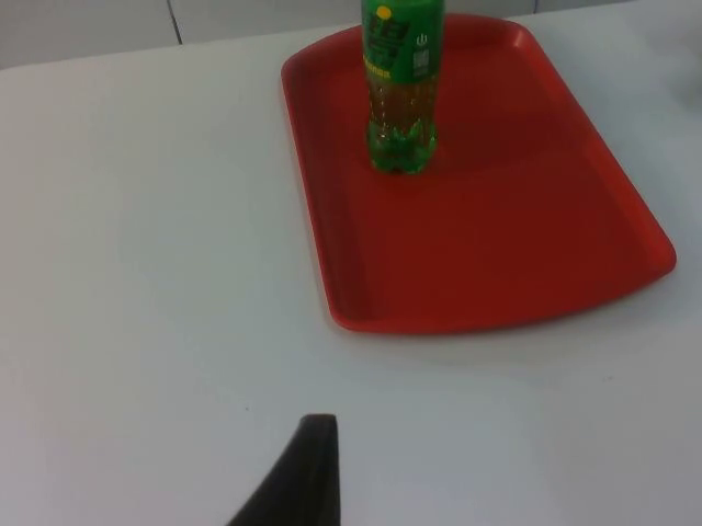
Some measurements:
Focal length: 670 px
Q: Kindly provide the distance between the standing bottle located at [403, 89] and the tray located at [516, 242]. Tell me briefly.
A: About 14.5 cm apart.
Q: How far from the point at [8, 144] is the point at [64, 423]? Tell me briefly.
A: I'd say 31.5 cm.
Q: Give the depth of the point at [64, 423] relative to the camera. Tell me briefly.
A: Close to 44.0 cm.
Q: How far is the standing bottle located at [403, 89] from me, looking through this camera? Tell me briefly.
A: About 50.7 cm.
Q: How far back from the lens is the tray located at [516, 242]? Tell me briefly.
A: Looks like 51.9 cm.
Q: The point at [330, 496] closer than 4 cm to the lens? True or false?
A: False.
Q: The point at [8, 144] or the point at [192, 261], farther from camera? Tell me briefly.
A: That's the point at [8, 144].
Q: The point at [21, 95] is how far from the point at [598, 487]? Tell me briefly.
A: Roughly 62.8 cm in a straight line.
